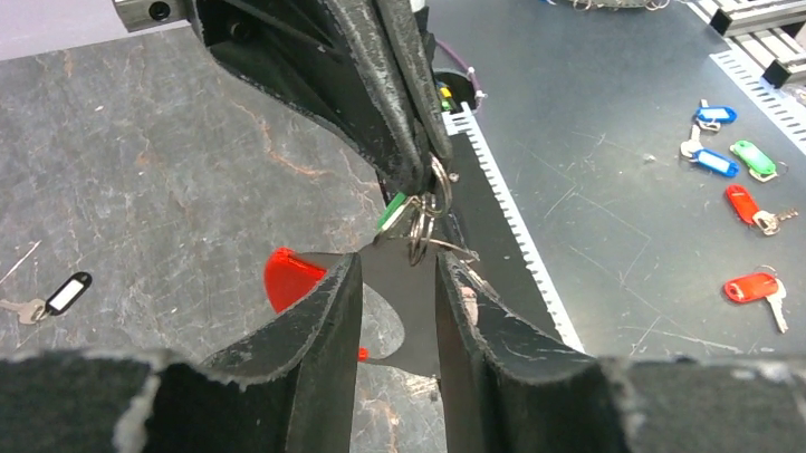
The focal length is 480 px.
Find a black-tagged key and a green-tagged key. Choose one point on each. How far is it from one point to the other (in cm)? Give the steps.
Black-tagged key: at (77, 283), depth ≈ 47.6 cm
Green-tagged key: at (761, 166), depth ≈ 51.8 cm
Gap in the image plane ≈ 72.3 cm
Depth gap = 51.8 − 47.6 = 4.2 cm
Total distance = √(gap in the image plane² + depth gap²) = √(72.3² + 4.2²) = 72.4 cm
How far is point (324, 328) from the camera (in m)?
0.09
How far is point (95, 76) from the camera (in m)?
0.66
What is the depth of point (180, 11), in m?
0.14
